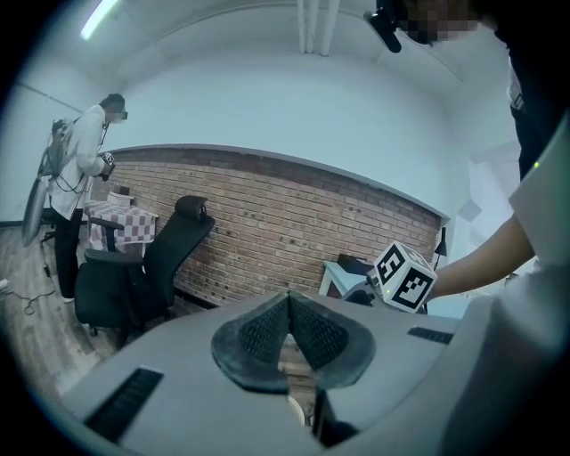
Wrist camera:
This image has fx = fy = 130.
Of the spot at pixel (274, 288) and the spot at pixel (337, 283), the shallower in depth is the spot at pixel (337, 283).
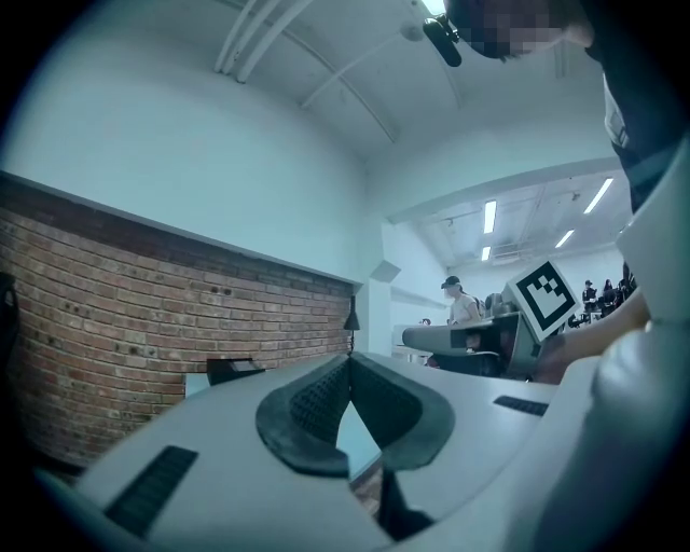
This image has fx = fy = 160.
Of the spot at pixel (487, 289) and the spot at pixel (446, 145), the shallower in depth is the spot at pixel (446, 145).
